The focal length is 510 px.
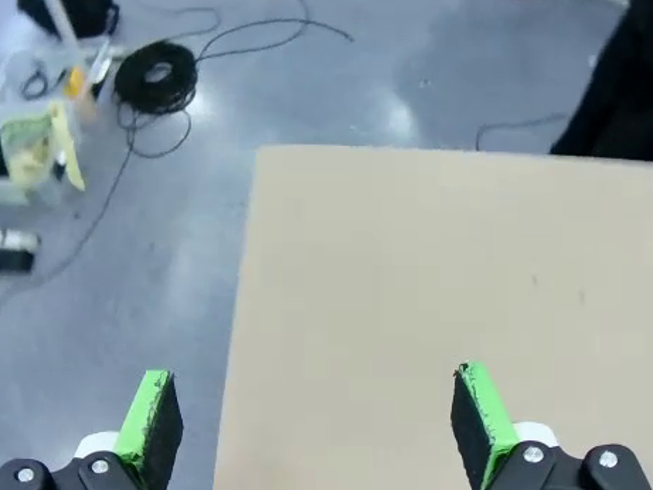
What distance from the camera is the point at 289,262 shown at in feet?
1.815

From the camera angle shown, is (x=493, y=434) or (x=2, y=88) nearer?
(x=493, y=434)

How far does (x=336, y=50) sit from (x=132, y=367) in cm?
145.7

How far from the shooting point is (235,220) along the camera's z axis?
1.659m

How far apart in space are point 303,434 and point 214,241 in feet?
4.029

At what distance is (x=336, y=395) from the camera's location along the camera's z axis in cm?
48.2

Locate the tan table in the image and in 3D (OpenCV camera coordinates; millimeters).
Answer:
(510, 303), at (197, 63, 521)

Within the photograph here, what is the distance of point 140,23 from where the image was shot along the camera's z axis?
7.300 feet

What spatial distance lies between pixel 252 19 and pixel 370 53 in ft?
1.950

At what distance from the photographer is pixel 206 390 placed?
1395 millimetres

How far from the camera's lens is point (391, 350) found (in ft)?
1.651

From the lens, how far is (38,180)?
5.410 feet

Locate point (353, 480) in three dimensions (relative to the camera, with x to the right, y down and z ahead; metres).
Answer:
(0.024, 0.220, 0.441)

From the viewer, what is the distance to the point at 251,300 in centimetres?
53.2

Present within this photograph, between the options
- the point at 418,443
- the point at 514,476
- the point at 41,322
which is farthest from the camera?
the point at 41,322

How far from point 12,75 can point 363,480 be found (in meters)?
2.470

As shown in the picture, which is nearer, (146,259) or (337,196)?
(337,196)

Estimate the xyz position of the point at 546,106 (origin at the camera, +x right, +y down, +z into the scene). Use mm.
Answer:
(858, -543, 1828)
